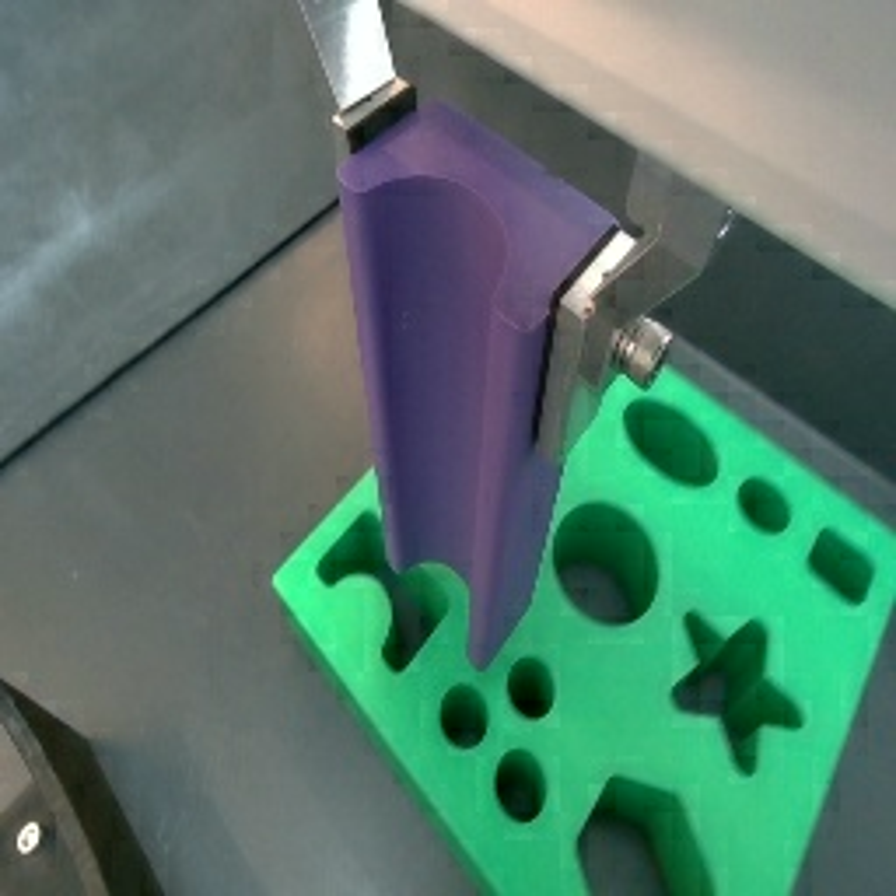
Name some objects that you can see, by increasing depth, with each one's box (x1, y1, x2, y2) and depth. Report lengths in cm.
- black plastic part: [0, 682, 161, 896]; 21.8 cm
- green shape sorting board: [276, 371, 896, 896]; 24.3 cm

